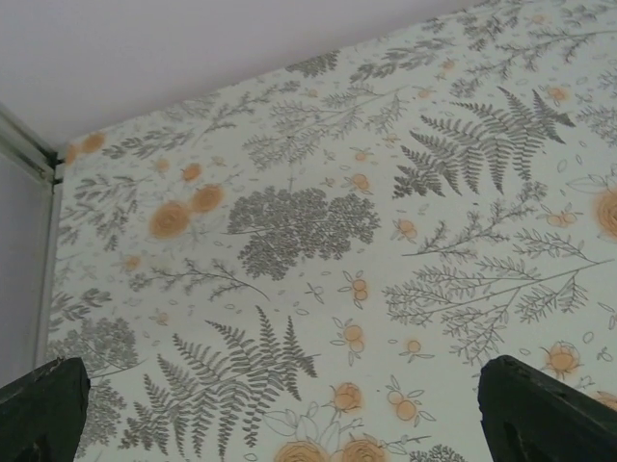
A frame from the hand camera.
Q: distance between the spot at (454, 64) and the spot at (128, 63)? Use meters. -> roughly 0.323m
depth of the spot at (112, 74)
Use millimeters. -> About 419mm.
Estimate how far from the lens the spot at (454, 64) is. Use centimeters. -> 40.6cm or so.
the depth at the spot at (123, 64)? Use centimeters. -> Roughly 41.2cm.
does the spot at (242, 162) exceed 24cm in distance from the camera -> yes
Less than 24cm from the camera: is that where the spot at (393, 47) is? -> no
